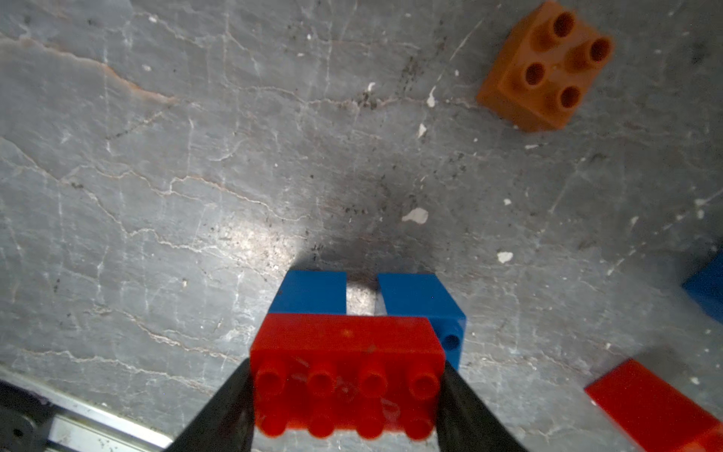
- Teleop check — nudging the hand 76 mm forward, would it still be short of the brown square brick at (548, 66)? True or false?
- False
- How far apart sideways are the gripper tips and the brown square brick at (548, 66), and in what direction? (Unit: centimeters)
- 7.3 cm to the right to line up with the brown square brick at (548, 66).
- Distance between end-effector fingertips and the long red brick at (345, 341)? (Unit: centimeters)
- Something like 1.9 cm.
